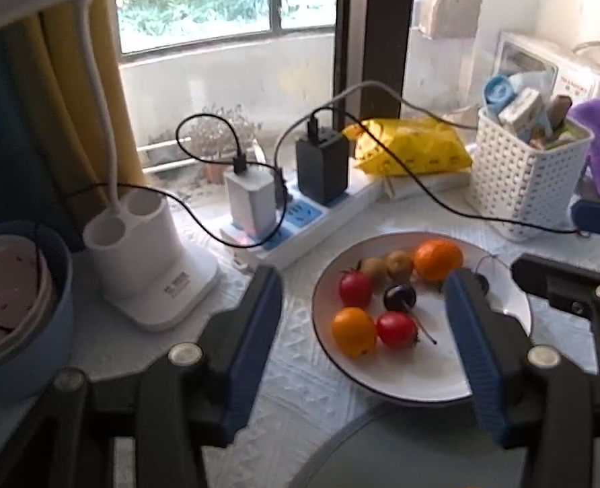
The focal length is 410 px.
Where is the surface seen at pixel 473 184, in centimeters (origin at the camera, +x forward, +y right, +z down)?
(43.0, 19.4, -6.3)

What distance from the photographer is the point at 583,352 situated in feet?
0.944

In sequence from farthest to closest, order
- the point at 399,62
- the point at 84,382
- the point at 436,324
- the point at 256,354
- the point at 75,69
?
1. the point at 399,62
2. the point at 436,324
3. the point at 75,69
4. the point at 256,354
5. the point at 84,382

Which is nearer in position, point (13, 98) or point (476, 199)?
point (13, 98)

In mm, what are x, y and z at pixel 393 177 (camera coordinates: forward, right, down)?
(456, 106, -75)

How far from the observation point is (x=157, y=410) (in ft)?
0.240

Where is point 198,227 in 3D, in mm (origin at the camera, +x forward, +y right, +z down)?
(443, -112, -16)

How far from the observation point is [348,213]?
0.432 metres

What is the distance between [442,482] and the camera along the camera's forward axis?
233mm

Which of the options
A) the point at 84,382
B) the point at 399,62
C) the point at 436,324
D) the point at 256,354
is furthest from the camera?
the point at 399,62

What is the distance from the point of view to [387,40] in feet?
1.388

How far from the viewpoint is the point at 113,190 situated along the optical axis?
32.4cm

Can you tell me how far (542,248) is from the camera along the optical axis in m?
0.380

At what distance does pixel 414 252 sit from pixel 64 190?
334mm

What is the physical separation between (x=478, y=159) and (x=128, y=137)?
1.156 ft

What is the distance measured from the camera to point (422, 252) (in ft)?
1.116

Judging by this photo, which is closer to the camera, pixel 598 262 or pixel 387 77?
pixel 598 262

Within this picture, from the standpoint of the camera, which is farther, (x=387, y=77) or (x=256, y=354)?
(x=387, y=77)

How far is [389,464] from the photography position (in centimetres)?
24.8

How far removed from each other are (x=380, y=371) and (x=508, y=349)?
0.749 ft

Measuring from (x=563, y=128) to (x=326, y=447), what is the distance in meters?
0.375

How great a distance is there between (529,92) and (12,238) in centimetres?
48.7

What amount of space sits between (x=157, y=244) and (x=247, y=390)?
0.289 meters
